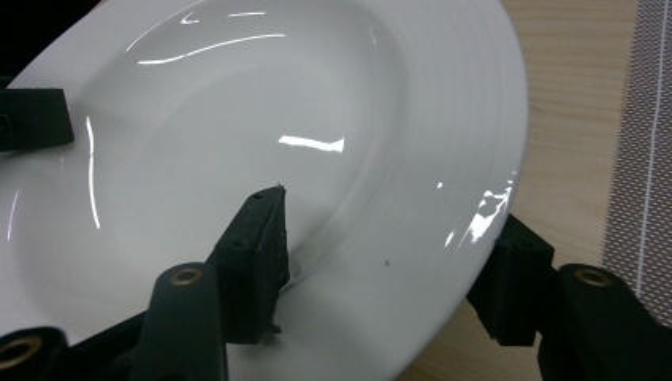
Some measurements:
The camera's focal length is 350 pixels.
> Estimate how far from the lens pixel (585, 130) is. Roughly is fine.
17 centimeters
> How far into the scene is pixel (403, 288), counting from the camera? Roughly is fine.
7 centimeters
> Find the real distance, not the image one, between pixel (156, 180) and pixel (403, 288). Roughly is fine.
12 centimeters
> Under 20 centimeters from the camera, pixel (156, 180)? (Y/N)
Y
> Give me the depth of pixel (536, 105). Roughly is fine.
18 centimeters
